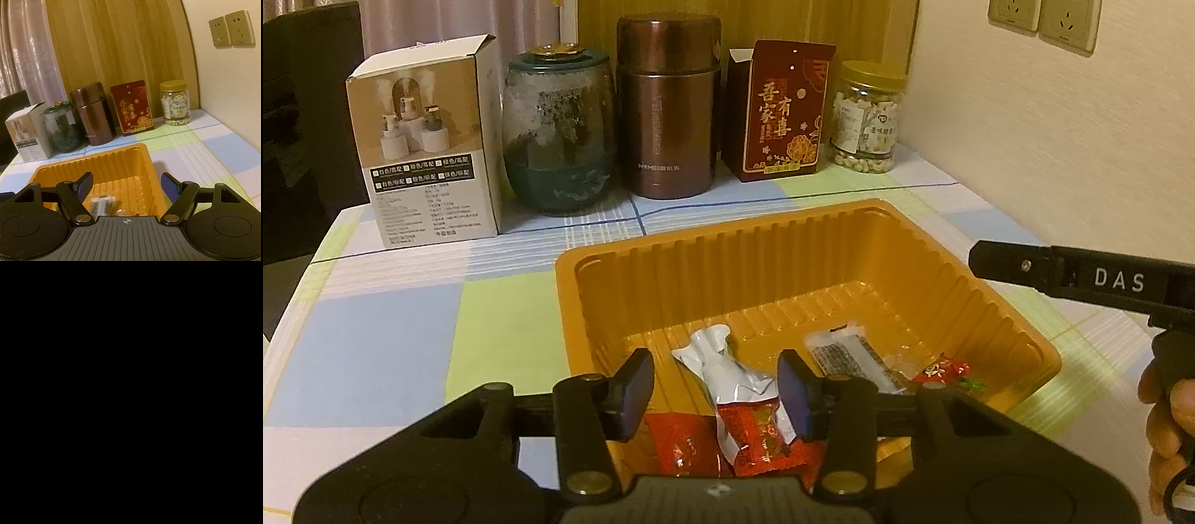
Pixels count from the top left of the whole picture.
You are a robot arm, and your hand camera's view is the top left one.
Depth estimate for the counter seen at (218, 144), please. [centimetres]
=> about 34.2 cm
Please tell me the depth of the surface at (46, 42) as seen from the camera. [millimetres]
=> about 1093 mm
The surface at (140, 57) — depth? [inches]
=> about 19.0 in
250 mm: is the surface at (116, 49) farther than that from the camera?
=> yes
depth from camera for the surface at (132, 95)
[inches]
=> about 17.4 in
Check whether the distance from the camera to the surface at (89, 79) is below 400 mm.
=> no
